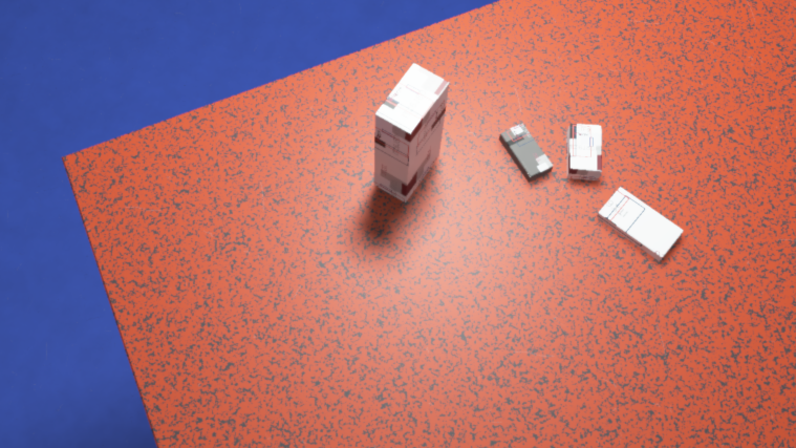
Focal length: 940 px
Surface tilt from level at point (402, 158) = 90°
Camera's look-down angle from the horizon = 64°
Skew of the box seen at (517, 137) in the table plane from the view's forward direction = 32°
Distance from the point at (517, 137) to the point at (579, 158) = 6.9 cm
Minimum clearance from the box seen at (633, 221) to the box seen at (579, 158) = 2.4 cm
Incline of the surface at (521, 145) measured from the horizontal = 0°
